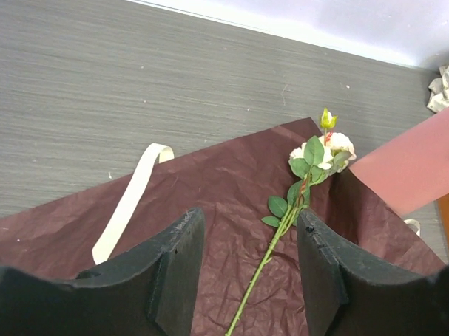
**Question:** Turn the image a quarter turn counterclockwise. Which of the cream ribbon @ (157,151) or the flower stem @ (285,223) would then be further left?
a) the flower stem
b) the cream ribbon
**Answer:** b

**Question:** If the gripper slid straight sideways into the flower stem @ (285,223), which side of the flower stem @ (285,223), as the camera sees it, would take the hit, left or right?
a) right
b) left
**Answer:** b

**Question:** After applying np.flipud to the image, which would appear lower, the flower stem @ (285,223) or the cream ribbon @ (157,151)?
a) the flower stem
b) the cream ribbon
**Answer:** b

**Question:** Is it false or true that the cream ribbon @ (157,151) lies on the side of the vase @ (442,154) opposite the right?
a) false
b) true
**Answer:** b

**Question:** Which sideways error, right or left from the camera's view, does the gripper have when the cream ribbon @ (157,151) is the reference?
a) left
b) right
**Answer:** b

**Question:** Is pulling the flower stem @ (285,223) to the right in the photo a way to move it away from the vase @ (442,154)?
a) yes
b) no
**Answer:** b

